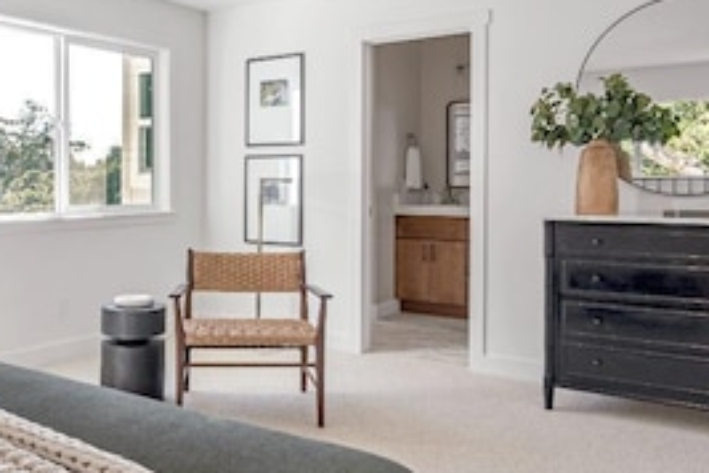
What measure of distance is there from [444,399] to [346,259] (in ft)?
4.37

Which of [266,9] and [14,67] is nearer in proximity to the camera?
[14,67]

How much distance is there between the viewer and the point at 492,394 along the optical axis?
417 centimetres

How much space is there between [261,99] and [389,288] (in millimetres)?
2078

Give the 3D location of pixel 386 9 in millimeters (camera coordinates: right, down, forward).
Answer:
(178, -1421, 4804)

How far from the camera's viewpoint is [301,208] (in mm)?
5211

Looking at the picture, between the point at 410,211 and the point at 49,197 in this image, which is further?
the point at 410,211

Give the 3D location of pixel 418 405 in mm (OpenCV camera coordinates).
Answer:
(274, 798, 3924)

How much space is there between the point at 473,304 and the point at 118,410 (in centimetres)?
309

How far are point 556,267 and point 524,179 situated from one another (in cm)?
73

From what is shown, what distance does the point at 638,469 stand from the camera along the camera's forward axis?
3213 millimetres

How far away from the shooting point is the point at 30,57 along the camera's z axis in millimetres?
4155

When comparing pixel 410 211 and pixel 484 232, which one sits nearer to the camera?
pixel 484 232

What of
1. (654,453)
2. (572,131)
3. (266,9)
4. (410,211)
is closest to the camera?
(654,453)

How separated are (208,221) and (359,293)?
4.16ft

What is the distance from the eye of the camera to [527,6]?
437 cm

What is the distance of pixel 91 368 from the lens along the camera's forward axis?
4.24 m

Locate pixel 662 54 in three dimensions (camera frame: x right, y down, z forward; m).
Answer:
(1.48, -0.91, 4.07)

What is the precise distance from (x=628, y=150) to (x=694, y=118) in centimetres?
32

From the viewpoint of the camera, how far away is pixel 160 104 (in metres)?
5.12

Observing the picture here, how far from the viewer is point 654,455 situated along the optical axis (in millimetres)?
3378

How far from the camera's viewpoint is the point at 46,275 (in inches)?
167

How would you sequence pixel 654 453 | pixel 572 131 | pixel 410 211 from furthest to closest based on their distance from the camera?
pixel 410 211, pixel 572 131, pixel 654 453
